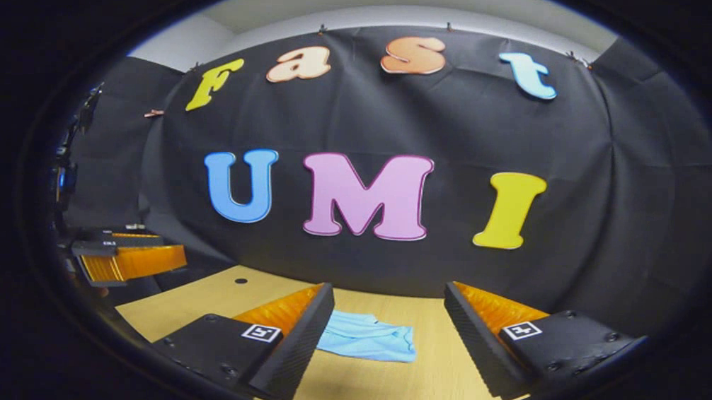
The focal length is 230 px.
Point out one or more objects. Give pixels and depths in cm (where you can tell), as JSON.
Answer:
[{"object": "table", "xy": [427, 375]}, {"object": "shirt", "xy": [369, 337], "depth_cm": 56.7}]

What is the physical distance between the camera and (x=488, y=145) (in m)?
0.550

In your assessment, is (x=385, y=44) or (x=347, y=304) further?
(x=347, y=304)

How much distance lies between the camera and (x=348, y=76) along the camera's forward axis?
59.7 cm

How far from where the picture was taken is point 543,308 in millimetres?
609

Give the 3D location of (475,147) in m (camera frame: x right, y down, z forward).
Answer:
(0.335, -0.171, 0.561)

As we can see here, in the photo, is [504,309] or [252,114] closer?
[504,309]

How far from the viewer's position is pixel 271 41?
2.139ft

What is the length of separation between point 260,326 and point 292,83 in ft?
2.540

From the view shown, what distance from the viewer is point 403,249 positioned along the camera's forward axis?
0.686 metres

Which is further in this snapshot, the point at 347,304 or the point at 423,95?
the point at 347,304

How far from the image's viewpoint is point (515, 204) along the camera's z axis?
56.8 cm

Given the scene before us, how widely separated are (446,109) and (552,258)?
27.84 inches

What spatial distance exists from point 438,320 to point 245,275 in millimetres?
855

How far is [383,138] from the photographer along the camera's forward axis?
0.618 meters

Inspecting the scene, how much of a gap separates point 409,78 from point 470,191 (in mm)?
420

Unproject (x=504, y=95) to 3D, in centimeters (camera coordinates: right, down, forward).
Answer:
(43.4, -36.2, 50.1)

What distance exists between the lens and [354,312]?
0.741m
